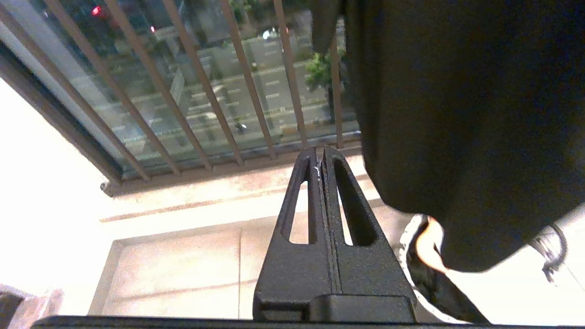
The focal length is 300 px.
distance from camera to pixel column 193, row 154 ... 44 inches
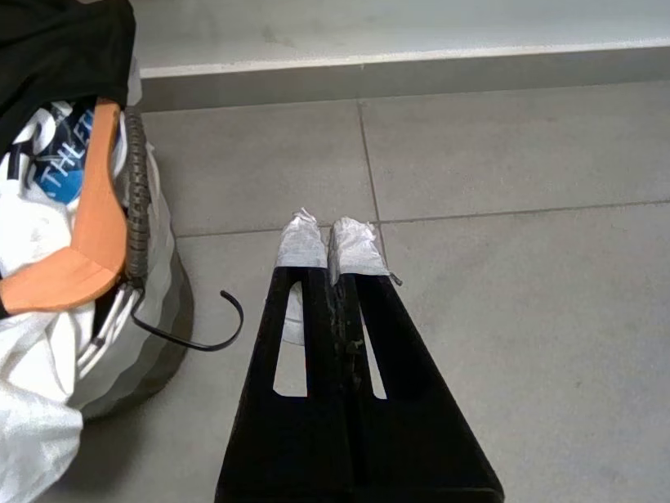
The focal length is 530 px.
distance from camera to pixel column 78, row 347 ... 14 inches
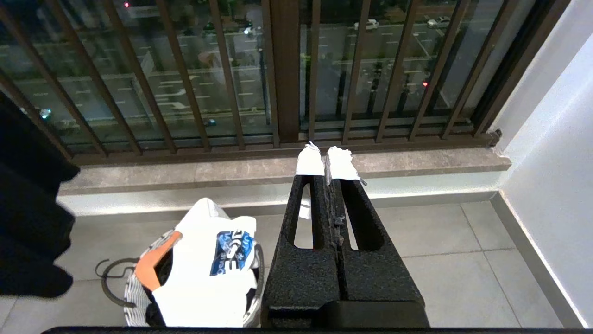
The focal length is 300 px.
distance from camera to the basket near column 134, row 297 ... 32 inches
